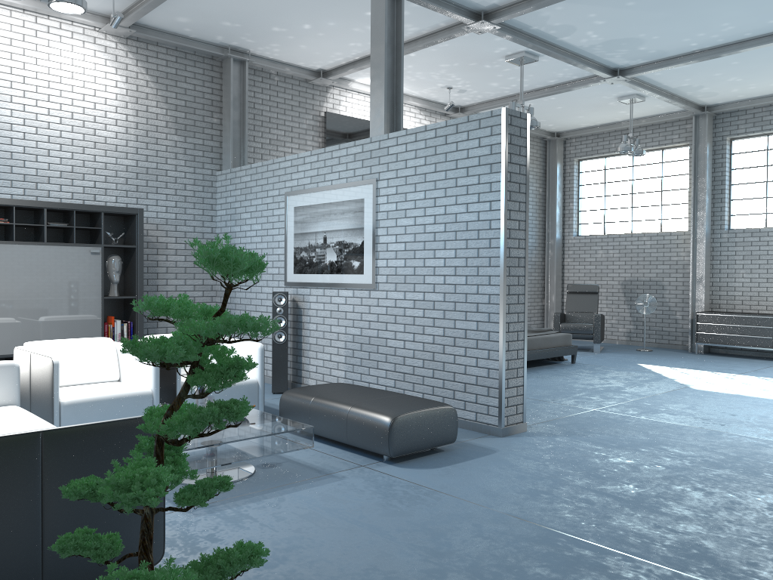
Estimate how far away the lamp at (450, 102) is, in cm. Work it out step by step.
Opposite edges: (451, 86), (448, 113)
Physical span: about 40.5 cm
Apparent span = sqrt((451 - 448)^2 + (113 - 86)^2) = 27 px
Focal length: about 670 px
Distance from the camera = focal length * physical span / apparent span = 670 * 40.5 / 27 = 1005.0 cm
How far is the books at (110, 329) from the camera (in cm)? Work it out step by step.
Opposite edges: (110, 315), (109, 337)
Physical span: about 23.0 cm
Apparent span = sqrt((110 - 109)^2 + (337 - 315)^2) = 22 px
Distance from the camera = focal length * physical span / apparent span = 670 * 23.0 / 22 = 700.5 cm
